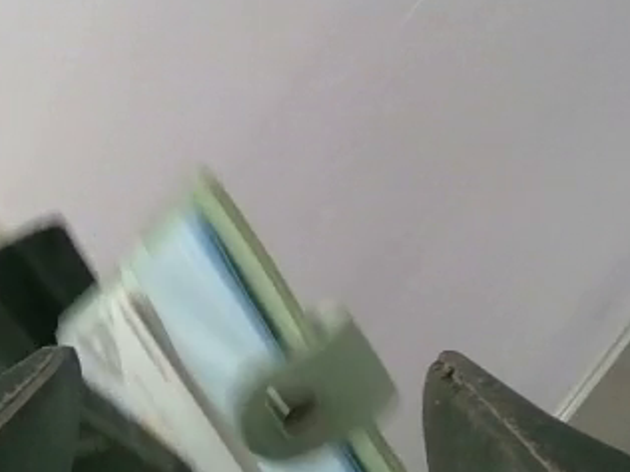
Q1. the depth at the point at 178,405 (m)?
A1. The point at 178,405 lies at roughly 0.269 m from the camera.

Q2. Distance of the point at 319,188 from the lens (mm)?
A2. From the viewpoint of this photo, the point at 319,188 is 748 mm away.

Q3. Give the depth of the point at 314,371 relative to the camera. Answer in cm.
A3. From the lens, the point at 314,371 is about 23.0 cm away.

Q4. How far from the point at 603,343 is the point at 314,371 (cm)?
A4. distance from the point at 314,371 to the point at 603,343 is roughly 65.9 cm

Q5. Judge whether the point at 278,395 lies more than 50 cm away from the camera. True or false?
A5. false

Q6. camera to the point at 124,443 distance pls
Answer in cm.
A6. The camera sees the point at 124,443 at a depth of 28.8 cm.

